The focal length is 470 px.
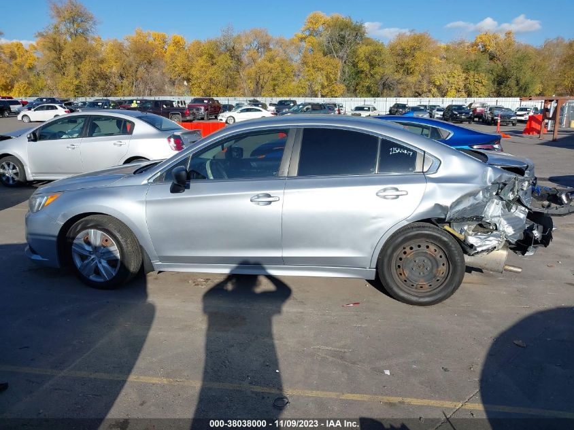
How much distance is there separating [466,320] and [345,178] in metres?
1.71

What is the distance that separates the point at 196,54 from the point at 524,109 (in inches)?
1922

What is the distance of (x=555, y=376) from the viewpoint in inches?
134

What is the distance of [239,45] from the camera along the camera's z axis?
68.3 meters

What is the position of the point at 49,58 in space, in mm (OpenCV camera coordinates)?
(-34388, -22795, 67711)

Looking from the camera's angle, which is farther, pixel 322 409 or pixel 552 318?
pixel 552 318

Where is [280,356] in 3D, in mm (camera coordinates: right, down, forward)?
(-51, 1120, 3695)

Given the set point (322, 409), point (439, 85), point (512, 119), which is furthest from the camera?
point (439, 85)

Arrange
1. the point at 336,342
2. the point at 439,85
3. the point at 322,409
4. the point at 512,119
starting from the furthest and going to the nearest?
the point at 439,85, the point at 512,119, the point at 336,342, the point at 322,409

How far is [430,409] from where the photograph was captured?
10.0 feet

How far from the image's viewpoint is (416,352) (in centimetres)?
375

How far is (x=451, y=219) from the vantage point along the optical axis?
4315 mm

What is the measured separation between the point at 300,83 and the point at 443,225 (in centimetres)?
6522

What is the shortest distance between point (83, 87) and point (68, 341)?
71087mm

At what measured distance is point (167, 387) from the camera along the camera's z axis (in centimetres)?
330

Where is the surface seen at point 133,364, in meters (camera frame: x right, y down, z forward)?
(-1.18, 1.15, 3.59)

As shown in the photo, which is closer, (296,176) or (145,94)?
(296,176)

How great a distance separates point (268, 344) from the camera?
12.7ft

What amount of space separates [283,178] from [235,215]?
1.89 ft

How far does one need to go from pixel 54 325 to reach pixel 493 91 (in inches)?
3023

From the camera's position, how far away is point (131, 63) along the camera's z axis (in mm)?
70391

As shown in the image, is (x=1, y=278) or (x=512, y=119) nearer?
(x=1, y=278)

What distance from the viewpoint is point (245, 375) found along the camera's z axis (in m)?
3.44
